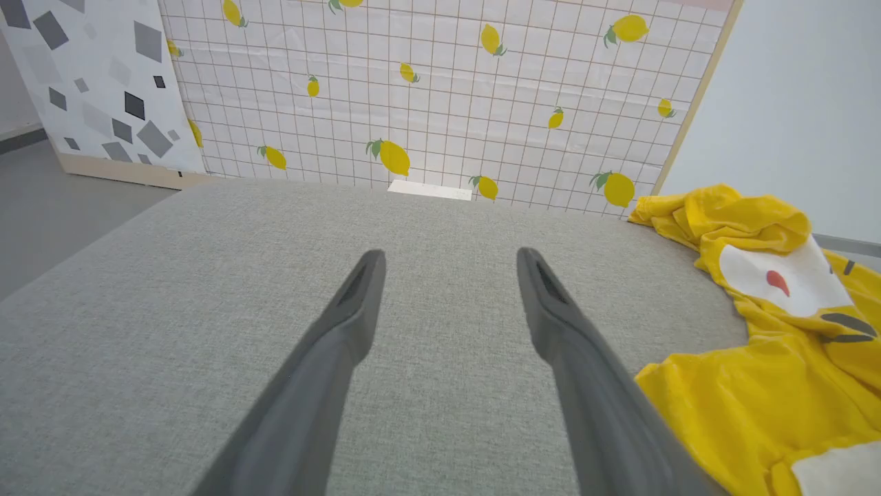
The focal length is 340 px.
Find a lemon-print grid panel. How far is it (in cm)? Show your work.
Pixel: (440, 89)
Edges: (185, 108), (696, 108)
Size in the image = 696 − 185 = 511 px
True size ≈ 124.5 cm
Depth = focal length × true size ÷ size in the image = 340 × 124.5 ÷ 511 = 82.8 cm
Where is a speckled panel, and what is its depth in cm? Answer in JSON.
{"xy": [96, 83], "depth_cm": 84.8}
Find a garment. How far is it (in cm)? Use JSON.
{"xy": [757, 386], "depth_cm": 17.0}
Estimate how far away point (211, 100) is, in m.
0.85
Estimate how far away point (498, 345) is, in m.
0.21
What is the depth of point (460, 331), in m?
0.22
